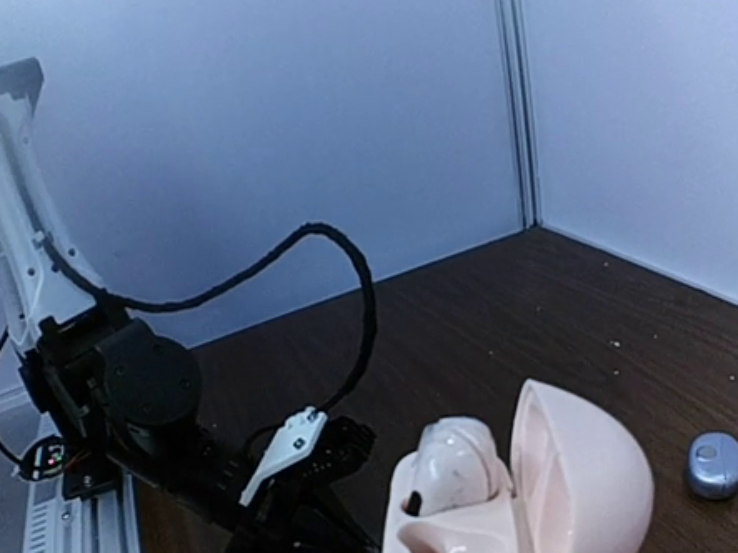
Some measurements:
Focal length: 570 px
### Can the hand, opened 3 cm, get around the earbud at <455, 463>? (Y/N)
Y

### How far from the camera would you say the charging case at <562, 527> is? Tell me briefly.
Approximately 7.1 cm.

